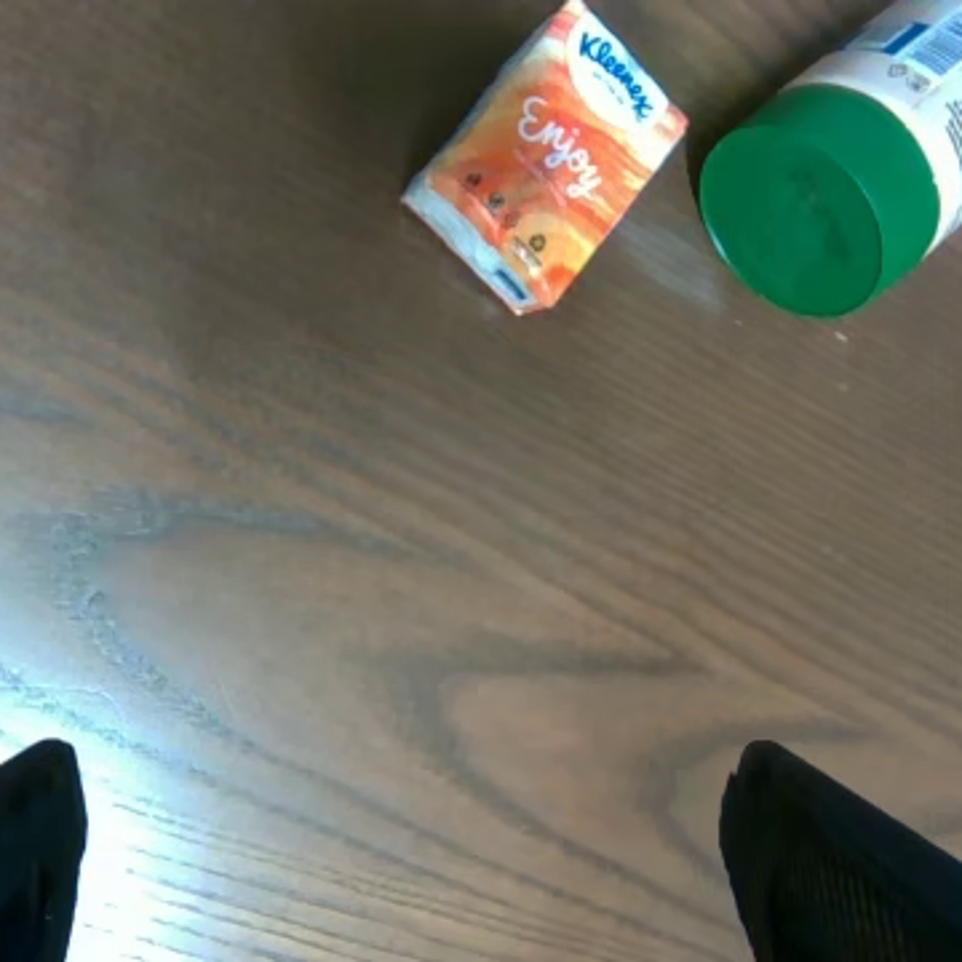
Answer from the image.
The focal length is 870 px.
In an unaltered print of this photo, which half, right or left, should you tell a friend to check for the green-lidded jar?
Right.
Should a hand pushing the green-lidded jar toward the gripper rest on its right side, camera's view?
Yes.
